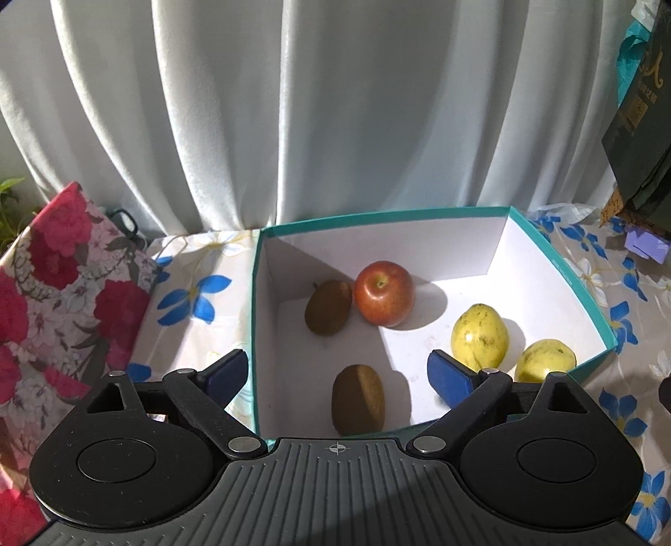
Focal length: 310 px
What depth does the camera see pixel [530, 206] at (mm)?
502
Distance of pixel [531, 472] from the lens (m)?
0.047
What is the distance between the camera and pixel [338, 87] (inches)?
13.3
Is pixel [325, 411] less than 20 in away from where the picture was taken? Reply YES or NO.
YES.
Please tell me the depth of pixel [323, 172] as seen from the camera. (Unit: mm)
424
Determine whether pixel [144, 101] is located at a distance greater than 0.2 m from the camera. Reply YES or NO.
YES.
